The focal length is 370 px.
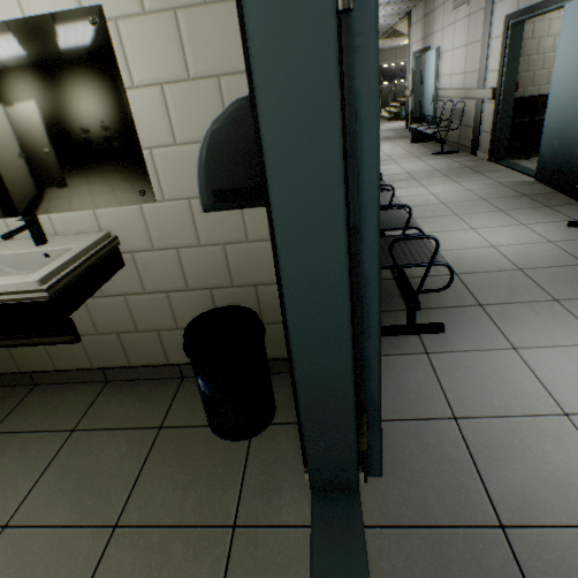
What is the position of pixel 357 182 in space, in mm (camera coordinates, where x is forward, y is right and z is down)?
(1001, 187, -293)

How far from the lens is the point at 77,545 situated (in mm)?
1491

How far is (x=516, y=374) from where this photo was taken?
6.63 feet

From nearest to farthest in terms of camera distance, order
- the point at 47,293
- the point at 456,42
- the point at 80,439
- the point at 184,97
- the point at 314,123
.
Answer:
the point at 314,123, the point at 47,293, the point at 184,97, the point at 80,439, the point at 456,42

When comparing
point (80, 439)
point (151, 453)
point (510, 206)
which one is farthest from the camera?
point (510, 206)

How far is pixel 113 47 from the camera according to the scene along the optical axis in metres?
1.49

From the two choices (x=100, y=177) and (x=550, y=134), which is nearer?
(x=100, y=177)

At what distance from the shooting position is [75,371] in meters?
2.34

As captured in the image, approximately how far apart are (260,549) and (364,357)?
2.72 ft

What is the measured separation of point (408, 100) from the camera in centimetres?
1187

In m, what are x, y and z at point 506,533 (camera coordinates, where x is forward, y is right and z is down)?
(1.36, 0.78, 0.87)

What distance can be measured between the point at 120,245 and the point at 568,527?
88.3 inches

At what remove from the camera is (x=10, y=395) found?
7.72 feet

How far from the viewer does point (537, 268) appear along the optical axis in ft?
9.85

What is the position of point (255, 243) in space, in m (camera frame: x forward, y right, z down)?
(1.87, -0.17, -0.24)

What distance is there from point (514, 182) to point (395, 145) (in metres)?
4.77

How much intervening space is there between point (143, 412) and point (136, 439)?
0.18 meters

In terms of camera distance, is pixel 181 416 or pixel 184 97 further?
pixel 181 416

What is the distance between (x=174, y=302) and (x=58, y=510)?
1.06m

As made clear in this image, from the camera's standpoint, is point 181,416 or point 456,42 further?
point 456,42

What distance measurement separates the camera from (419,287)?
2272 millimetres

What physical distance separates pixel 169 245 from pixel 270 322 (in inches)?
27.1

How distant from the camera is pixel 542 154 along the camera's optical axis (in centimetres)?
486
